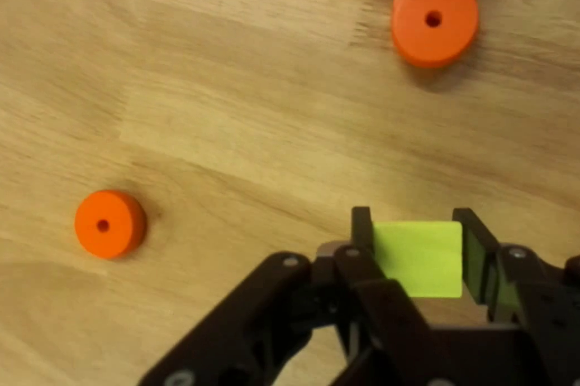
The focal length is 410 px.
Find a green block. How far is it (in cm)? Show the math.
Location: (417, 245)
Endpoints: (417, 221), (417, 297)
Apparent span = 297 - 221 = 76 px
True span ≈ 2.6 cm
Depth = focal length * true span / apparent span = 410 * 2.6 / 76 = 14.0 cm
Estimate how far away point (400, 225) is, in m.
0.14
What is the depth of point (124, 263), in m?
0.23
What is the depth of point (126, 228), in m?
0.21
